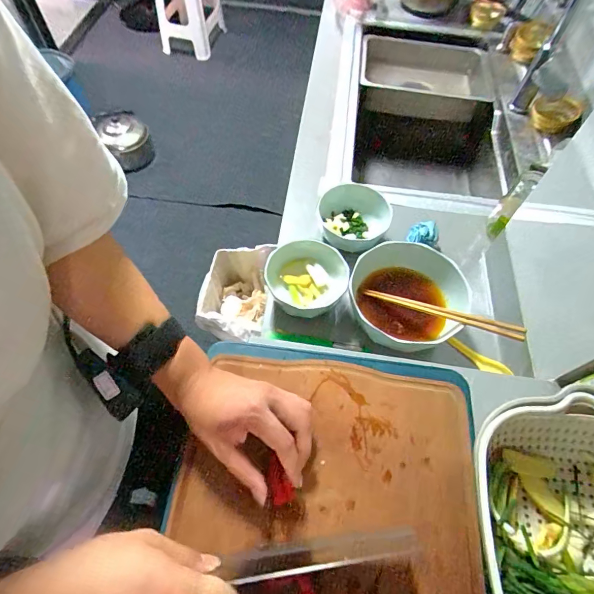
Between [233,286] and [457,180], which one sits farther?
[457,180]

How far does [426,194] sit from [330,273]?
0.290 metres

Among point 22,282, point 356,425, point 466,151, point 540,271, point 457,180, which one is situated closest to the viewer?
point 22,282

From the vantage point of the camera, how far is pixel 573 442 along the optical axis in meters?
0.395

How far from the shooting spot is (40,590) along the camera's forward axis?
223mm

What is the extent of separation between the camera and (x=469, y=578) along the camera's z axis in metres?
0.349

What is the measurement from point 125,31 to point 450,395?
261.0cm

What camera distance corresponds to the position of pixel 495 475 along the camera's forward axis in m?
0.387

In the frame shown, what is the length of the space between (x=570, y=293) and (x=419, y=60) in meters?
0.725

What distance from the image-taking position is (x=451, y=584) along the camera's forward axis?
0.348 m

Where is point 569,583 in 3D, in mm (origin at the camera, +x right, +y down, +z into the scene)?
(239, 251, 339)

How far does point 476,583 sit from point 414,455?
115mm

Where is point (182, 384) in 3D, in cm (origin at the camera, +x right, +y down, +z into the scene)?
(-10.7, 8.2, 36.2)

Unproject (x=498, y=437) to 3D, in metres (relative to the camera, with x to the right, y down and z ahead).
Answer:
(0.203, 0.141, 0.388)

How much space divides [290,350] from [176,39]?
7.467 feet

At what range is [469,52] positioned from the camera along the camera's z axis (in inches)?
40.44

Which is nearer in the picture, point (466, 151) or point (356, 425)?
point (356, 425)

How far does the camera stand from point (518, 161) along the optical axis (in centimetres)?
81.1

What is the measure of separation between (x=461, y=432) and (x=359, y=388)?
11.5 centimetres

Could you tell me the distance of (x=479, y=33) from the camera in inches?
40.84

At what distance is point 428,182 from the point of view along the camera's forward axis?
104.3 cm

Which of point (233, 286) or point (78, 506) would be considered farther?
point (233, 286)

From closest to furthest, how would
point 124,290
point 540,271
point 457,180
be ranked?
point 124,290 → point 540,271 → point 457,180
